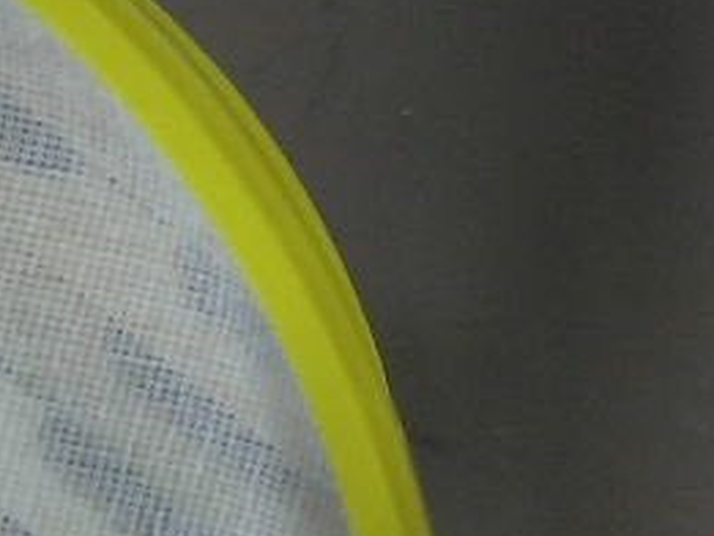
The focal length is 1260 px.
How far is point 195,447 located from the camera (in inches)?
6.35

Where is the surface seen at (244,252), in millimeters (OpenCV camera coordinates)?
(-11, -1, 121)

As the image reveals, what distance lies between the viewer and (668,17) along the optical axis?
313 millimetres

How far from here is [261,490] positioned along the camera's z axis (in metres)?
0.160

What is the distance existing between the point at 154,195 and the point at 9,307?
0.026m

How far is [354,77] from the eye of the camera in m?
0.309

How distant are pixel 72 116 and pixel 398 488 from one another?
0.063m

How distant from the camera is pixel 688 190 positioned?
1.038 ft

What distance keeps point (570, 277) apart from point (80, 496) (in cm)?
17.6

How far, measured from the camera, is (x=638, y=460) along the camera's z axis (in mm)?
320

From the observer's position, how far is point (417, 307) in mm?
314

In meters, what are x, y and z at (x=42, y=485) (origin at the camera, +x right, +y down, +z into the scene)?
(-0.042, 0.029, 0.168)

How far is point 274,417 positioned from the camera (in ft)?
0.514

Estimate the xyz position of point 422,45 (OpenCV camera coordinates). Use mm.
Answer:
(16, -55, 309)

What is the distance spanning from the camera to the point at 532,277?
315mm

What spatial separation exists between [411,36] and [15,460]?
0.570ft

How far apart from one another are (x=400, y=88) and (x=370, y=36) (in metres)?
0.015

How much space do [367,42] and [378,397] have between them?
0.643 ft
